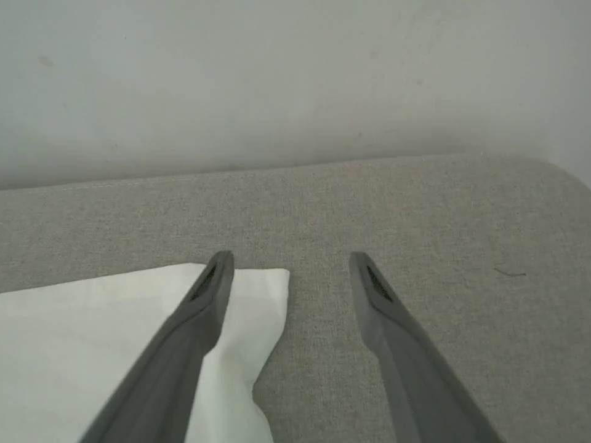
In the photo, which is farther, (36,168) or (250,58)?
(36,168)

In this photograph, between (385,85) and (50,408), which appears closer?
(50,408)

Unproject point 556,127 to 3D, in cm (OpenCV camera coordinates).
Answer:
(29.6, -10.7, 33.4)

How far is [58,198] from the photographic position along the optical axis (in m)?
0.25

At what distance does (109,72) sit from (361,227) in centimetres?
23.8

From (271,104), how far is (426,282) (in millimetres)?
204

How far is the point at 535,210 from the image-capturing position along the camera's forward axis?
24.1 centimetres

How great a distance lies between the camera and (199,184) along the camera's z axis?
0.25 m

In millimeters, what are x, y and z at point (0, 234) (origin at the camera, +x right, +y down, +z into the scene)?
(-239, 10, 233)

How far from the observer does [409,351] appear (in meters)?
0.07

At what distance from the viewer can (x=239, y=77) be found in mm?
253

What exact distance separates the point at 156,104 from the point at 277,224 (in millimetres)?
166

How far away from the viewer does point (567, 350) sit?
186mm

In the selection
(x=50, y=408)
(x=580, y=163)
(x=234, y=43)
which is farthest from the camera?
(x=580, y=163)

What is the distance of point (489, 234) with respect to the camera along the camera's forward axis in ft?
0.74

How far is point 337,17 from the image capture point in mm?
210

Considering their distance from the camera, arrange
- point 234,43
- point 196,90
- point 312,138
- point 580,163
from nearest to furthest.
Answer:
point 234,43
point 196,90
point 312,138
point 580,163

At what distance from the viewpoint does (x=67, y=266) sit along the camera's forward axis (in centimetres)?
21.5

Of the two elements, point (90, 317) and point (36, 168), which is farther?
point (36, 168)

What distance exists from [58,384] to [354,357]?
0.573 feet

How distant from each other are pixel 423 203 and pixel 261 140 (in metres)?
0.18

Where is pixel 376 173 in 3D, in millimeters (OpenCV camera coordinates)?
(69, -41, 257)

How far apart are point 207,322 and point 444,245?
19.1 centimetres
